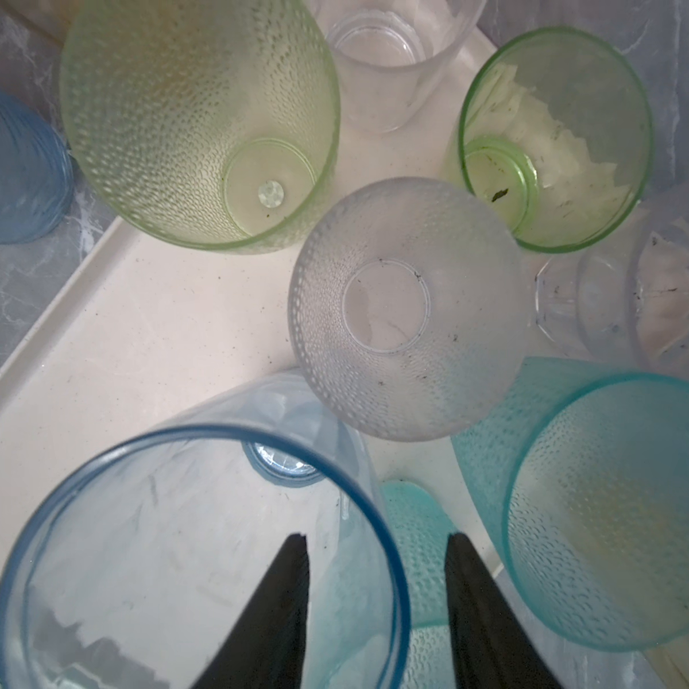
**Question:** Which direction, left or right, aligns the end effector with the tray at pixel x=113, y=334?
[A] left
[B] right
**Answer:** A

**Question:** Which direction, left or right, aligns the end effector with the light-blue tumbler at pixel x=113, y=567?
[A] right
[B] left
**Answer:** B

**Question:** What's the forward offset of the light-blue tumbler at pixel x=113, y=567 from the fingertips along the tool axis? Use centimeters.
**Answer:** 0.7 cm

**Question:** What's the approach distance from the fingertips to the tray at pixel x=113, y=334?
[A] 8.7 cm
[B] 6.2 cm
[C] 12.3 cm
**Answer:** C

